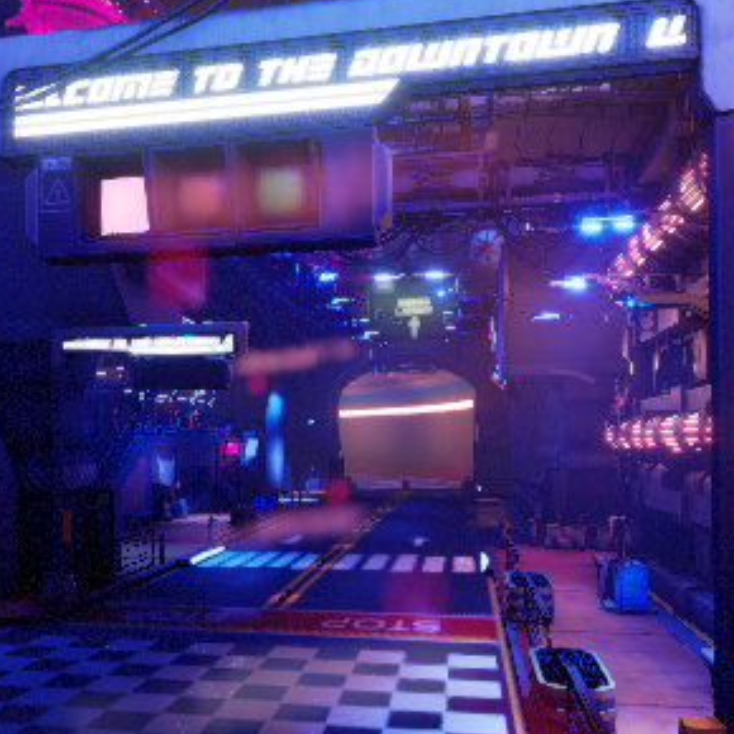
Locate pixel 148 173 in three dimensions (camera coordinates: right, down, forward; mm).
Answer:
(-1546, -1326, 5636)

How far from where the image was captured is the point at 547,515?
4162cm

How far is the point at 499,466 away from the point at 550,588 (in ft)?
165

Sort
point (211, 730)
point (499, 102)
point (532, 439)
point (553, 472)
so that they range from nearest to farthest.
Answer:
point (211, 730) < point (499, 102) < point (553, 472) < point (532, 439)

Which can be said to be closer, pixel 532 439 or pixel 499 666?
pixel 499 666

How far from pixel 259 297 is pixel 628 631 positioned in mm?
30637

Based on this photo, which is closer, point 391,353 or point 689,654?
point 689,654

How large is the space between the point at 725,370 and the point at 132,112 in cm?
438

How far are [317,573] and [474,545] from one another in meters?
9.73

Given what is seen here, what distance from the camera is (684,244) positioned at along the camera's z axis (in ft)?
61.8

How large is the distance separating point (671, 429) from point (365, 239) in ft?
44.7

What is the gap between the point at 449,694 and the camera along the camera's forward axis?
13.9 metres

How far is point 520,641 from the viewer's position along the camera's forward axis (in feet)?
55.7

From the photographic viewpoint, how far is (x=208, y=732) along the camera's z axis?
1173 centimetres

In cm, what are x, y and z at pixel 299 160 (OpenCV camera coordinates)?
(-50, -142, 577)

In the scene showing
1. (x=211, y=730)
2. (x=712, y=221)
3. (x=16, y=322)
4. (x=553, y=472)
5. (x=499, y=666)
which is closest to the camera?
(x=712, y=221)

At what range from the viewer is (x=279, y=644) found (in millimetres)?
17140

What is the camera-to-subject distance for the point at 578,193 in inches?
1390

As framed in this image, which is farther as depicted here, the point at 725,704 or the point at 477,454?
the point at 477,454

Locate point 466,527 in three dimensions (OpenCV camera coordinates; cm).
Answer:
(489, 830, 4120)

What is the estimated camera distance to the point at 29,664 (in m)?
15.2

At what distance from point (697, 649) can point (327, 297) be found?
32.7 meters

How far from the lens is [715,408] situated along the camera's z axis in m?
5.34
